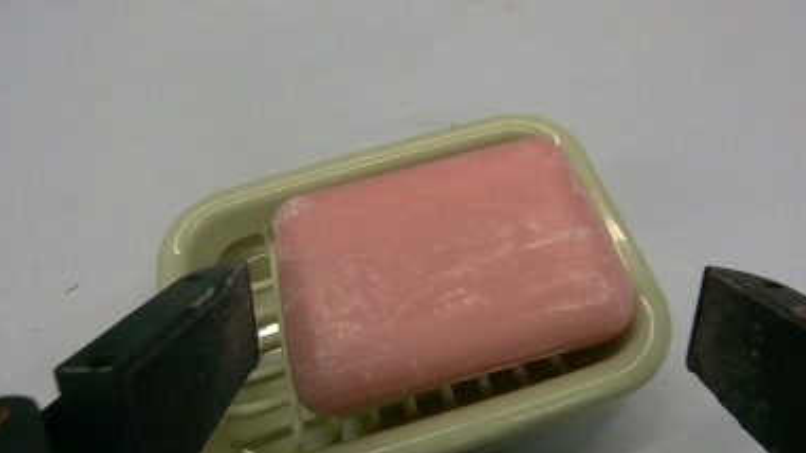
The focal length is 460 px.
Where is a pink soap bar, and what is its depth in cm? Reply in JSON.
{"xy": [453, 278], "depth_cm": 10.2}
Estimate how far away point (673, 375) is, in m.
0.13
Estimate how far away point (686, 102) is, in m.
0.18
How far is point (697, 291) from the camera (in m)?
0.14
